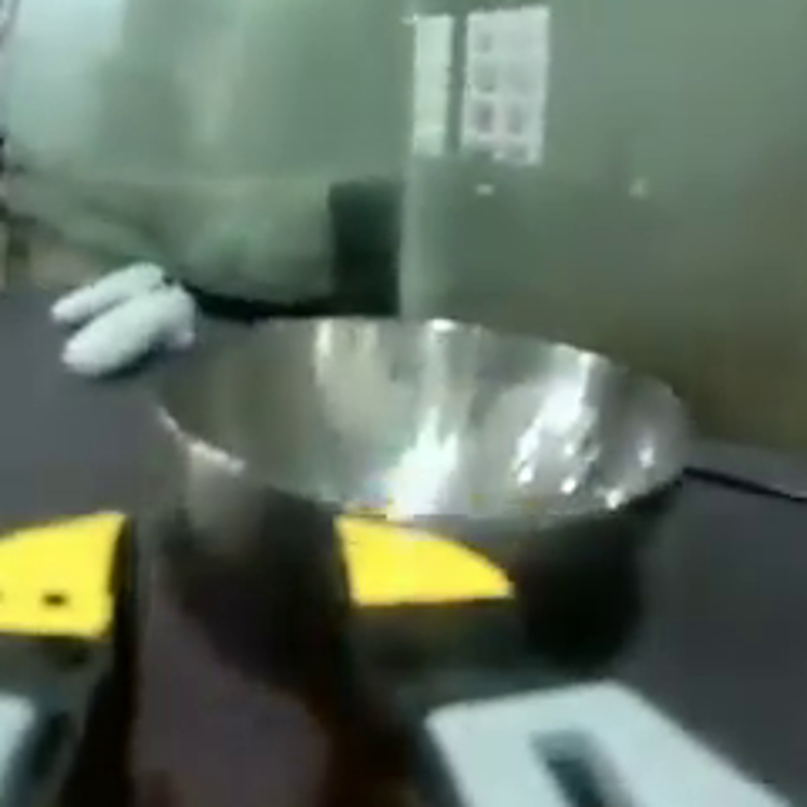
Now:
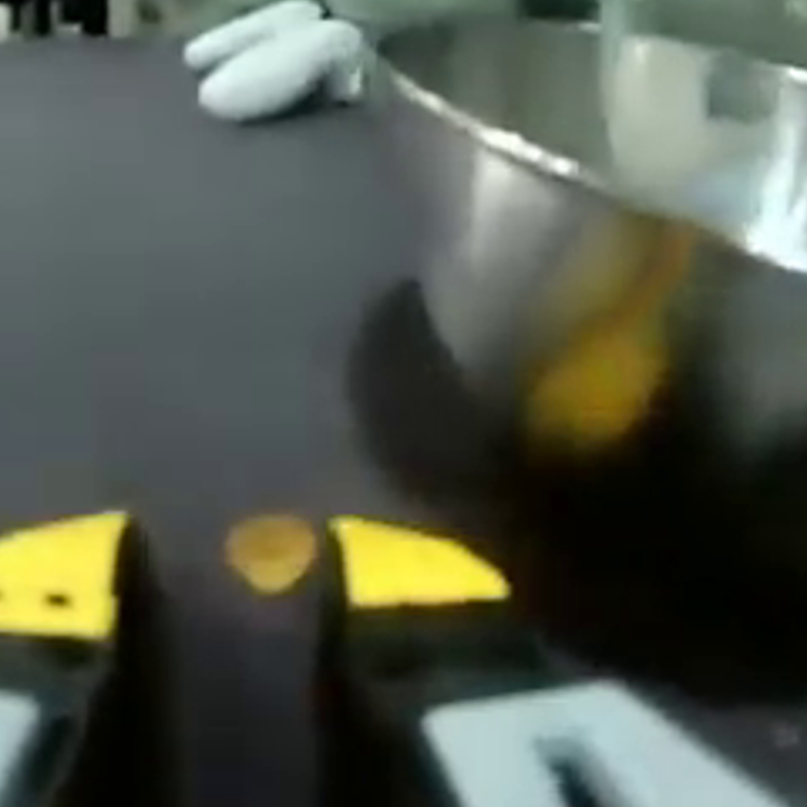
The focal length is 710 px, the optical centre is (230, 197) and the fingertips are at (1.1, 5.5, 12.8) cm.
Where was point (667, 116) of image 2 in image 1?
[360, 386]
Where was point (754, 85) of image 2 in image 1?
[423, 351]
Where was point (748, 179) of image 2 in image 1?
[412, 427]
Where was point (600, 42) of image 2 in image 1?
[318, 336]
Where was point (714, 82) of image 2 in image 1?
[400, 355]
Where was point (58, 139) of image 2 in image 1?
out of view
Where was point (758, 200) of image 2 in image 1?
[420, 439]
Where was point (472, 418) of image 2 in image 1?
[257, 591]
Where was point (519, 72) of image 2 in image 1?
[256, 372]
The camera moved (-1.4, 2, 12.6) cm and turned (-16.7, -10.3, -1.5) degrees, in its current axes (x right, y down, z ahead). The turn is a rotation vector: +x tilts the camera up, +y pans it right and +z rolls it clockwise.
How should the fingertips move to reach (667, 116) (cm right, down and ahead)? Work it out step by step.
Same point in image 1: (360, 386)
Lens distortion: too large to triangulate
Estimated depth ≈ 18.9 cm
Right of the camera ≈ 13.5 cm
Down from the camera ≈ -2.5 cm
From the fingertips = (right, down, depth) - fingertips = (13.5, -2.5, 18.9) - (1.1, 5.5, 12.8) = (12.4, -8.0, 6.1) cm
Between the fingers? no
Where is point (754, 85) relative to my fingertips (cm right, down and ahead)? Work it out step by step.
Same point in image 1: (423, 351)
Lens distortion: too large to triangulate
Estimated depth ≈ 18.6 cm
Right of the camera ≈ 17.4 cm
Down from the camera ≈ -3.7 cm
From the fingertips = (right, down, depth) - fingertips = (17.4, -3.7, 18.6) - (1.1, 5.5, 12.8) = (16.3, -9.2, 5.8) cm
Between the fingers? no
